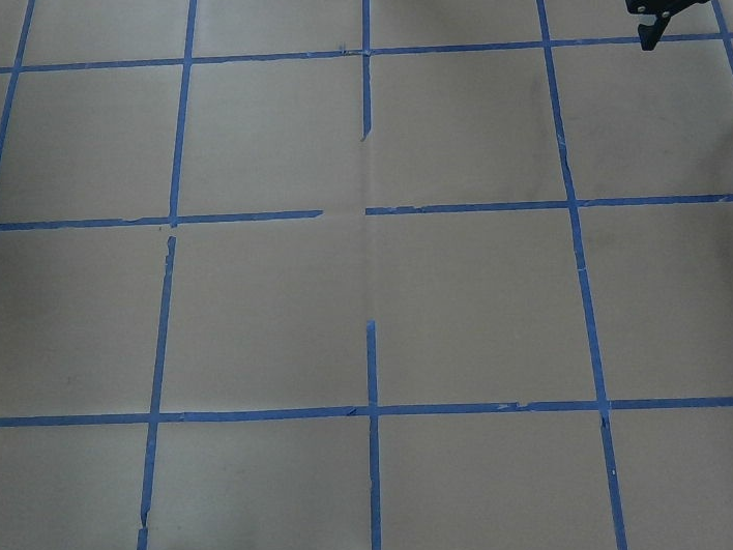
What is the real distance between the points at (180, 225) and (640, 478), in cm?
59.1
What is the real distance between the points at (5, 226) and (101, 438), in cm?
30.2
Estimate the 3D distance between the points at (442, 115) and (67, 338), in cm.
53.2
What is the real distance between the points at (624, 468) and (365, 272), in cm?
34.5
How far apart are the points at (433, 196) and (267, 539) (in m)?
0.428
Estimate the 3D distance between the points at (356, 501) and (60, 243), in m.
0.473
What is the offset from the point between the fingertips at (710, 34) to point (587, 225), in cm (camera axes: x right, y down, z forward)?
2.4, 13.7, 34.6
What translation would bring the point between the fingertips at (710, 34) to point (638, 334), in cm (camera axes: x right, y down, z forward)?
6.2, 25.7, 28.8
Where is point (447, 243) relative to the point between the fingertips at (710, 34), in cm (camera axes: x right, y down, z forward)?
-14.2, 15.9, 34.6
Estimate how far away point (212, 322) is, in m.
0.836
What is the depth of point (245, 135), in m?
0.939
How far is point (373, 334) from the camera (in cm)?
82.1
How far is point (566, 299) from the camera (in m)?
0.823
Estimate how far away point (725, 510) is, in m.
0.724
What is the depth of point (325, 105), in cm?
95.0
